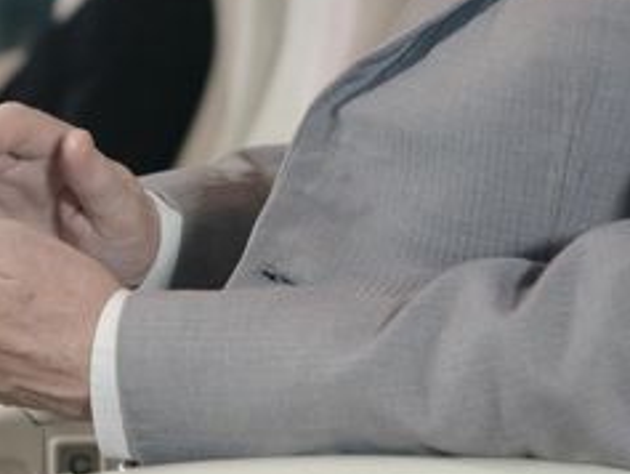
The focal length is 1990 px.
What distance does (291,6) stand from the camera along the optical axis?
2353 mm

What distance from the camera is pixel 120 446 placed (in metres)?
0.96

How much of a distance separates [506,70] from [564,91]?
0.03m

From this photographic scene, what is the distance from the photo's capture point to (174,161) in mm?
3015

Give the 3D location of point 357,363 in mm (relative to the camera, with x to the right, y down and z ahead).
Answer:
(20, 59, 929)

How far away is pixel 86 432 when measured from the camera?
1.31 m

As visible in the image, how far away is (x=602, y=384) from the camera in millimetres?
906

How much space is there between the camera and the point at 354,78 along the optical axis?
3.44 ft

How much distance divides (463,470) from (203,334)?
0.14m

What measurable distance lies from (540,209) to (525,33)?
91mm

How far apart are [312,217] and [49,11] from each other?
3149 mm

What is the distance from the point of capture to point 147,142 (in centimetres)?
299

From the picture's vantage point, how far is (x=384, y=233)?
41.1 inches

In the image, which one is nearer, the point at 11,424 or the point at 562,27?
the point at 562,27

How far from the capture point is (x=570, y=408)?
2.99ft

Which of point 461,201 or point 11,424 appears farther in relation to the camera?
point 11,424

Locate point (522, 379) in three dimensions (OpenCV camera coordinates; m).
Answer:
(0.09, 0.06, 0.91)

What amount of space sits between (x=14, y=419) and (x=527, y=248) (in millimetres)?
419

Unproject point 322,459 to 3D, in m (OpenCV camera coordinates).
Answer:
(0.00, 0.10, 0.93)

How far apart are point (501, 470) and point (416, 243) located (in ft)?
0.52

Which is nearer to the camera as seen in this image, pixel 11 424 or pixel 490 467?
pixel 490 467
